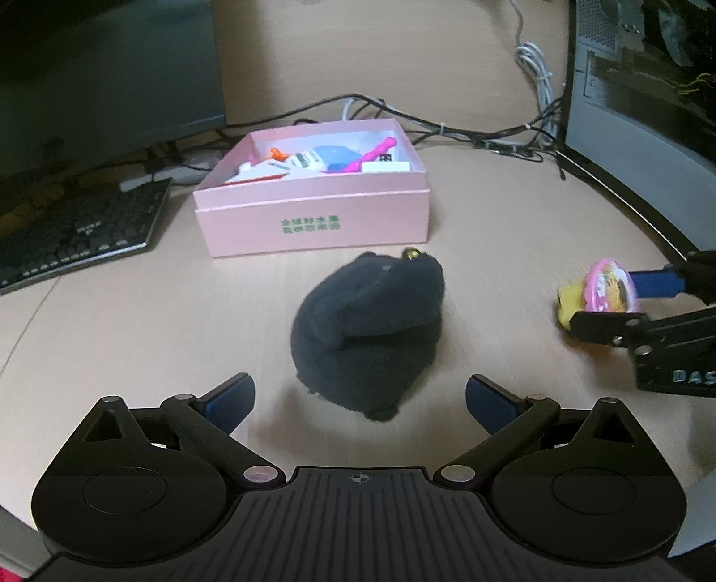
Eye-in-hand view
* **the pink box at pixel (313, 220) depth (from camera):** 27 cm
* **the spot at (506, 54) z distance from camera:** 40 cm
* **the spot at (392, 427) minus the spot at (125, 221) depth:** -15 cm
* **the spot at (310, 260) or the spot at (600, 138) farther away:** The spot at (600, 138)
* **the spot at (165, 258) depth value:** 30 cm
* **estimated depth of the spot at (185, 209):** 39 cm
